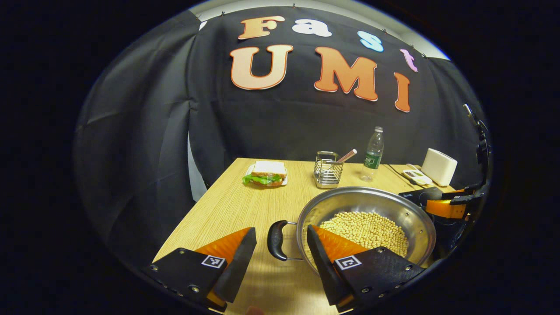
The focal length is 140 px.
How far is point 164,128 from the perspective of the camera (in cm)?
46.7

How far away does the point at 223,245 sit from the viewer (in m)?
0.092

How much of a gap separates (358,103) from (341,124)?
17.3 cm

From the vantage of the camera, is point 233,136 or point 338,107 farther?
point 233,136

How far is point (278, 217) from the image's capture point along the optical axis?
28.4 centimetres

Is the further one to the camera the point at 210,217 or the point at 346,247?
the point at 210,217

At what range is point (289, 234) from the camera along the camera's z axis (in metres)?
0.233

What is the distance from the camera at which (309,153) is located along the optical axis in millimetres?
729

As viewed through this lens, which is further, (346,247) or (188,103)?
(188,103)

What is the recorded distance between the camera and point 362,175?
48.3 cm

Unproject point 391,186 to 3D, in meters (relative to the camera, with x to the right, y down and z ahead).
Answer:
(0.422, 0.113, 0.395)

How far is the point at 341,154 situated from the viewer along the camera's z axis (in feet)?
2.348

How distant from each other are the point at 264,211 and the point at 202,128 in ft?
2.052

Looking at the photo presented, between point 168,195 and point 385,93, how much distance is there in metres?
1.320

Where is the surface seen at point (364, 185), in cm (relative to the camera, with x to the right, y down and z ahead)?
(29.8, 10.0, 42.1)

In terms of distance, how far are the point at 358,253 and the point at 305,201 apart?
0.942ft

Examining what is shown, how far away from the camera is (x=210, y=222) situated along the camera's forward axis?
235 mm

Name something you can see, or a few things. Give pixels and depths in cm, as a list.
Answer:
- wooden table (228,205): 30.3 cm
- pot (372,205): 26.5 cm
